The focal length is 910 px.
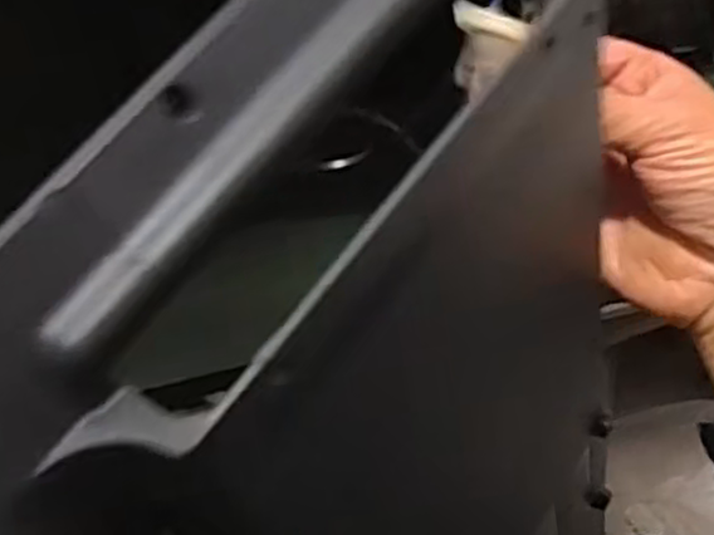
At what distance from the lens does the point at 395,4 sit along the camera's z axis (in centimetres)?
22.0

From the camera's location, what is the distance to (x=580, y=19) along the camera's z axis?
0.239 metres

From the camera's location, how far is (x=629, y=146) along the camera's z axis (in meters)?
0.324

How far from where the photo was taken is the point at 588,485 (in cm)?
49.4

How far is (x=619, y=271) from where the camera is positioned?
34.5 cm

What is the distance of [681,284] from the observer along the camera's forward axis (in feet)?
1.086

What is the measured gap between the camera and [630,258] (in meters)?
0.344

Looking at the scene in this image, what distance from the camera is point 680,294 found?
0.331 meters

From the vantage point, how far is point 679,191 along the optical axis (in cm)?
32.1
